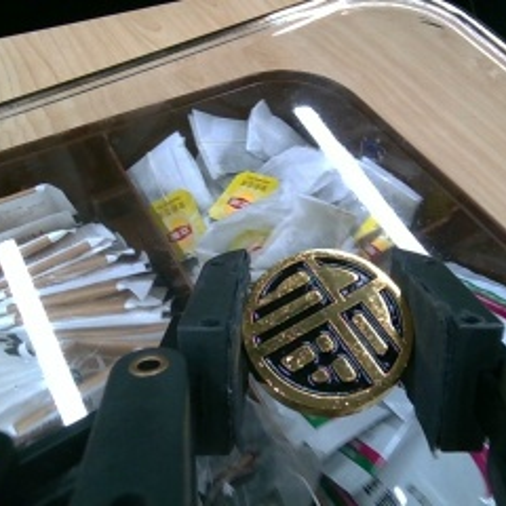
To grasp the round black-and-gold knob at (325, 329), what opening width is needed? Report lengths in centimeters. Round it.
About 3 centimeters, judging by the image.
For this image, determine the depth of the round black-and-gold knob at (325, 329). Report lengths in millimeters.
The round black-and-gold knob at (325, 329) sits about 90 millimeters away.
